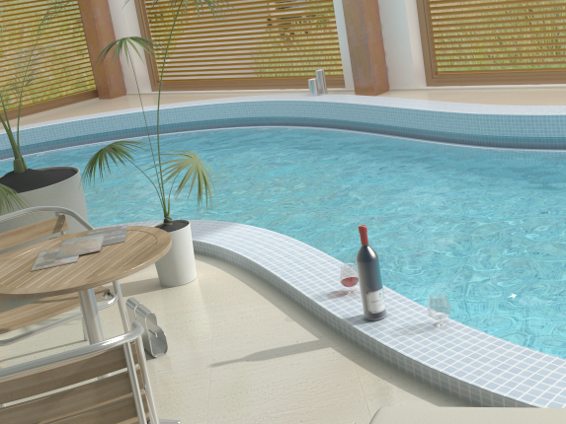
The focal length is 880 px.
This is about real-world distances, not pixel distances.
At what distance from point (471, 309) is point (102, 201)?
461cm

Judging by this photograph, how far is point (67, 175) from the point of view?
5.36m

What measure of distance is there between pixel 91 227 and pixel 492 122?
15.5 ft

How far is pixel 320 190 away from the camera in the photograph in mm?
7495

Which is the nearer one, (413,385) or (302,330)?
(413,385)

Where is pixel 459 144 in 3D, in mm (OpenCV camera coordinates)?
(1690, -645, 8257)

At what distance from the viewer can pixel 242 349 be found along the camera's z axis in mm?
4096

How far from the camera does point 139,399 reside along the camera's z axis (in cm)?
271

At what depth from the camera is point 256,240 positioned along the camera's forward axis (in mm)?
5362

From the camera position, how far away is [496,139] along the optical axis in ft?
26.1

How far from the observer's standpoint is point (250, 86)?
40.0ft

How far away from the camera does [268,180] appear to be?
8119mm

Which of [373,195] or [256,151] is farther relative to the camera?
[256,151]

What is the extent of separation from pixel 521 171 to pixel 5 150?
695 centimetres

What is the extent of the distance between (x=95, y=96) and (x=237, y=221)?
297 inches

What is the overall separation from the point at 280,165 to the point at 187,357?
4.69m

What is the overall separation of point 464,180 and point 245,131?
4137mm

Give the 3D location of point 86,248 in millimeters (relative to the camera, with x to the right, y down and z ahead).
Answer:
(-751, 139, 3470)

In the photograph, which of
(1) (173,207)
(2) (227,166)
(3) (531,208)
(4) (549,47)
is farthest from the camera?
(4) (549,47)

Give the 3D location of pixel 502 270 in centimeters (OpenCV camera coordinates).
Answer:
(130, 35, 512)

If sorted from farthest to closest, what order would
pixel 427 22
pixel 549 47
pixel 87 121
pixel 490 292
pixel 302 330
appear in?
pixel 549 47 > pixel 87 121 > pixel 427 22 > pixel 490 292 > pixel 302 330

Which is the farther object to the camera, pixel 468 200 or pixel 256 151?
pixel 256 151

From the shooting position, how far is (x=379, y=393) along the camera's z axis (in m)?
3.47
